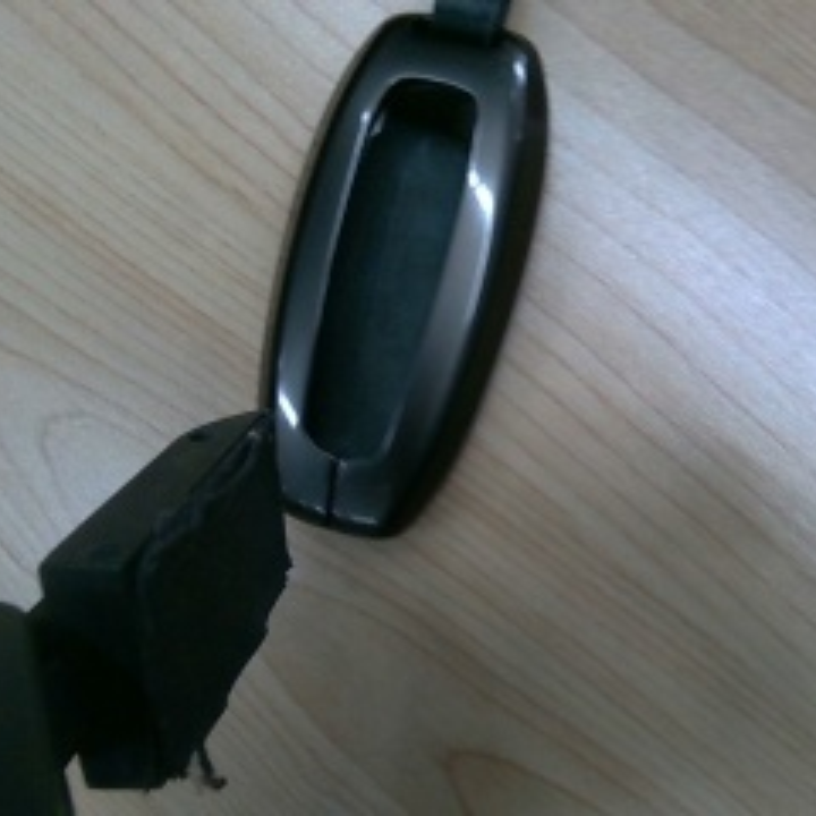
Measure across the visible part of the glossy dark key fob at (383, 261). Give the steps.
Real size ≈ 3.7 cm
Opposite edges: (291, 236), (511, 296)
Apparent size = √((511 - 291)² + (296 - 236)²) = 228 px
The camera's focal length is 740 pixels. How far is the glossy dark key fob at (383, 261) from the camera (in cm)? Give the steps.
Depth = focal length · real size / apparent size = 740 · 3.7 / 228 = 12.0 cm
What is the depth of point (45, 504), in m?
0.14
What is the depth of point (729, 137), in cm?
13.3
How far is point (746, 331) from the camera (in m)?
0.13
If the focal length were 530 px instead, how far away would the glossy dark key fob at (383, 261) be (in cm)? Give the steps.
Depth = focal length · real size / apparent size = 530 · 3.7 / 228 = 8.6 cm
